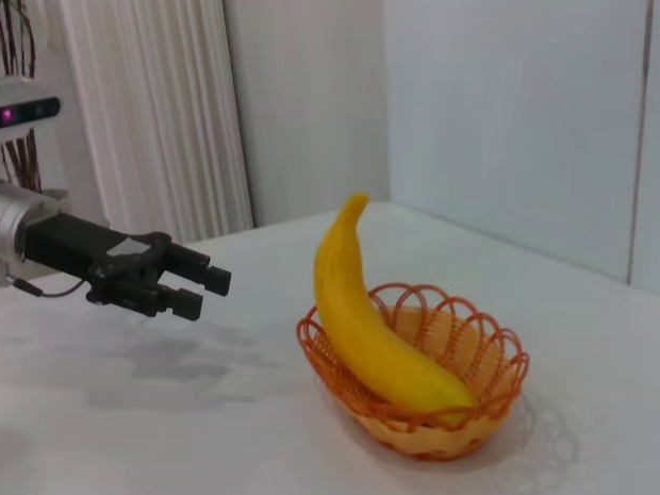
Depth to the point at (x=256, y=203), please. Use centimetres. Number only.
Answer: 211
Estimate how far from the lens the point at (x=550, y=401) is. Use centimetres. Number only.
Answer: 41
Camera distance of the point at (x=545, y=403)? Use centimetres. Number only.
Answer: 41
